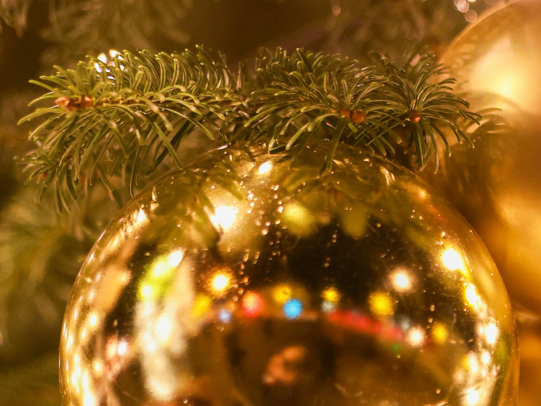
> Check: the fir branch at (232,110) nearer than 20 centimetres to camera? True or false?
False.
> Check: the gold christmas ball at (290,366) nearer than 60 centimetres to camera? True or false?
True.
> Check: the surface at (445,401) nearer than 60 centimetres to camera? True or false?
True.
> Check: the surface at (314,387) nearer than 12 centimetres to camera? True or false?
False.
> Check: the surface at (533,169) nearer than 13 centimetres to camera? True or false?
False.
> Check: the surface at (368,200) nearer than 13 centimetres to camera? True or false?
False.
